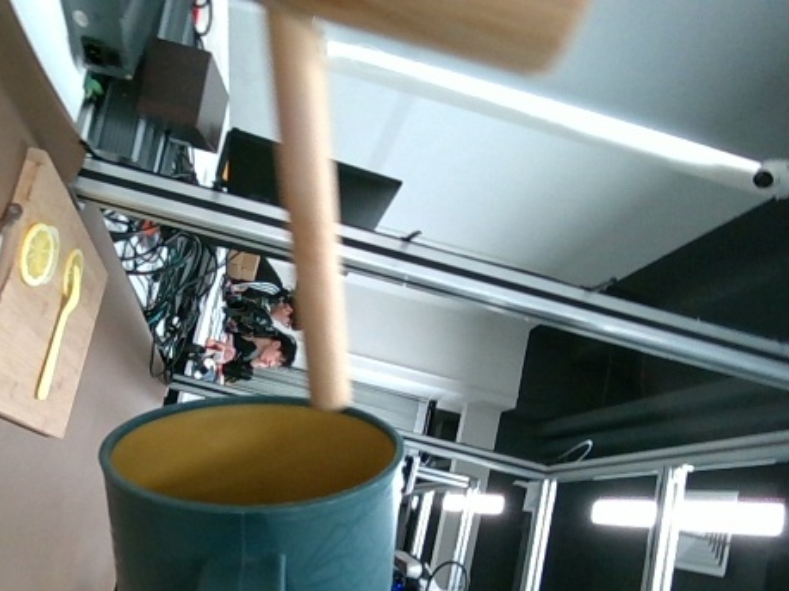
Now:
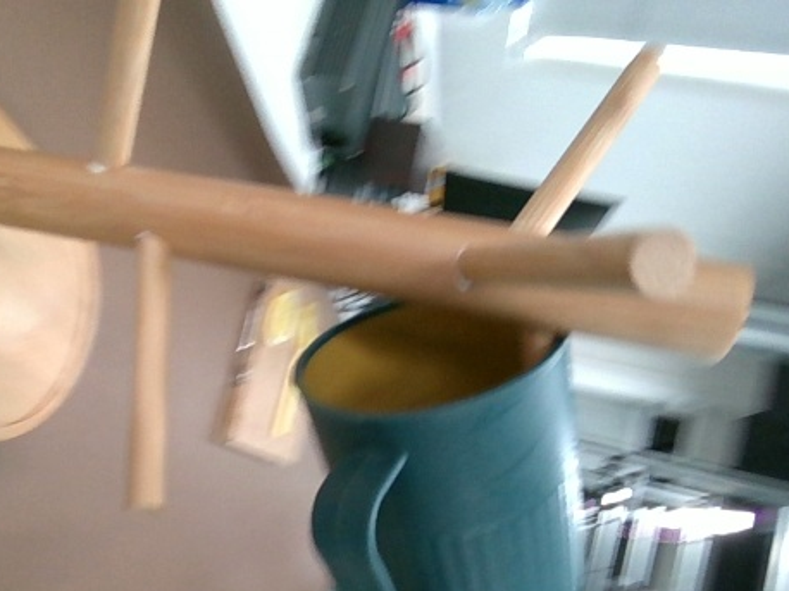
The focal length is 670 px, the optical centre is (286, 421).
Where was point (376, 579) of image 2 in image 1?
moved
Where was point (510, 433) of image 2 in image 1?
moved
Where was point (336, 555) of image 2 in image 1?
moved
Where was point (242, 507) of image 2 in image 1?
out of view
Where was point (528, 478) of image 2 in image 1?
moved
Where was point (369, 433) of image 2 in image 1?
moved
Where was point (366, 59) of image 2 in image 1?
out of view
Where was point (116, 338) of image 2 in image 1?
out of view
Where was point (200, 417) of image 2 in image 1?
out of view
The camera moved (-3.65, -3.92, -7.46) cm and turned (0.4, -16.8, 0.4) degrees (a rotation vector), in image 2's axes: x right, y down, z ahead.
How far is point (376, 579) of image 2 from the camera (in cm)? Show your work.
Match in image 1: it moved, so can't triangulate
Depth ≈ 17.4 cm
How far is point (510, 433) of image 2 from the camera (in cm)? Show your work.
Match in image 1: it moved, so can't triangulate
Depth ≈ 17.6 cm
